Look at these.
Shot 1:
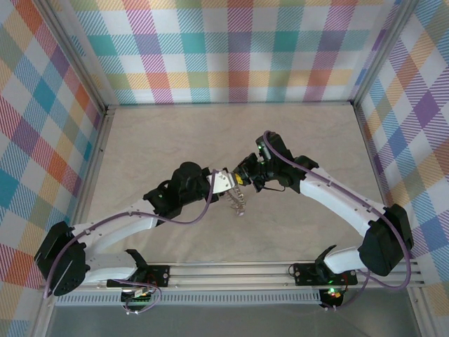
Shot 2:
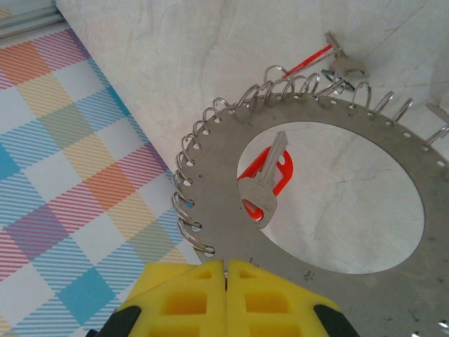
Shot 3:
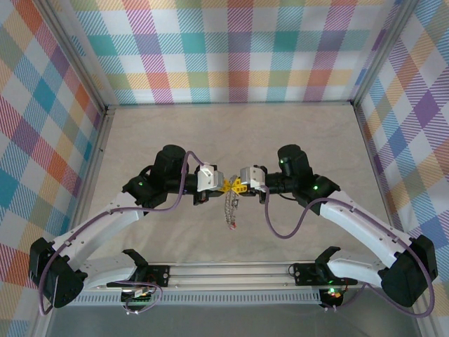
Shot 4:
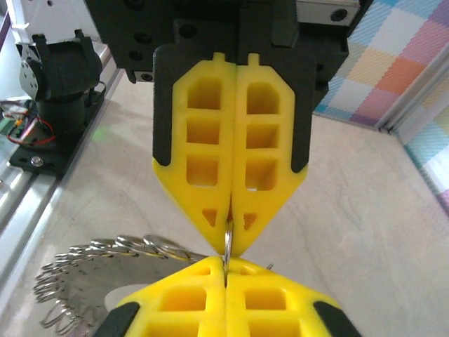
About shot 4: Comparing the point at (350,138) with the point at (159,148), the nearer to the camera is the point at (159,148).
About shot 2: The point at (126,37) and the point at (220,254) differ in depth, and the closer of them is the point at (220,254).
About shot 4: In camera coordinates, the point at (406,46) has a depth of 0.648 meters.
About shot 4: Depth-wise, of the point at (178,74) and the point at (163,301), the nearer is the point at (163,301).
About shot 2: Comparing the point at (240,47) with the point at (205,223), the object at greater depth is the point at (240,47).
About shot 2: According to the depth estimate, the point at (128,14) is 0.407 meters from the camera.
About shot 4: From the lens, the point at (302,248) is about 0.410 meters away.
